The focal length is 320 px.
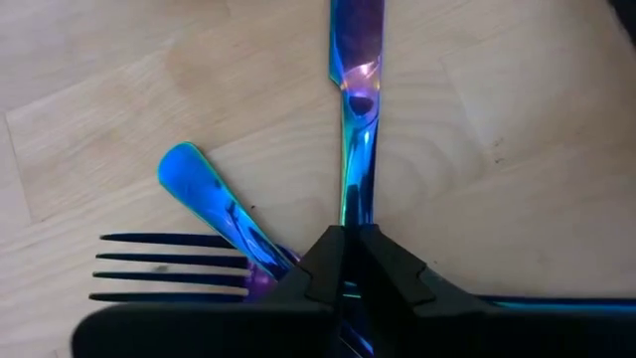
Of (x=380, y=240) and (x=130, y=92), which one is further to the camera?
(x=130, y=92)

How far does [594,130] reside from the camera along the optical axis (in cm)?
10.9

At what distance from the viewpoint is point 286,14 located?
12.5 centimetres

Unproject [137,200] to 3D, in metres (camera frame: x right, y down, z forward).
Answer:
(-0.070, 0.008, 0.125)

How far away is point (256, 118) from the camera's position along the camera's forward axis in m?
0.123

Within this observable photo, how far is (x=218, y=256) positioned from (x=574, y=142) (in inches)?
5.15

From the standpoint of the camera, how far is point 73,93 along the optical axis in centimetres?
13.2

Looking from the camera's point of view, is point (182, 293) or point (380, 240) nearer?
point (380, 240)

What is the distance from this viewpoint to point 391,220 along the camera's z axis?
0.374 feet

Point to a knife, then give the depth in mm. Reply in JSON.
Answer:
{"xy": [355, 89], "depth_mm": 110}

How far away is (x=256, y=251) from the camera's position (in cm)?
10.6

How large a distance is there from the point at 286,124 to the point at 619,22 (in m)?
0.121

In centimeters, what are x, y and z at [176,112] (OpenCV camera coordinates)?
(-5.6, -2.6, 12.6)

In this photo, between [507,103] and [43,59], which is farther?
[43,59]

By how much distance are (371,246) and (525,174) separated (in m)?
0.065

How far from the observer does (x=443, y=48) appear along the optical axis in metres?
0.117

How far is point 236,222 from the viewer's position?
4.24 inches

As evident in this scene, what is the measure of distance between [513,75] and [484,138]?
2.5 cm
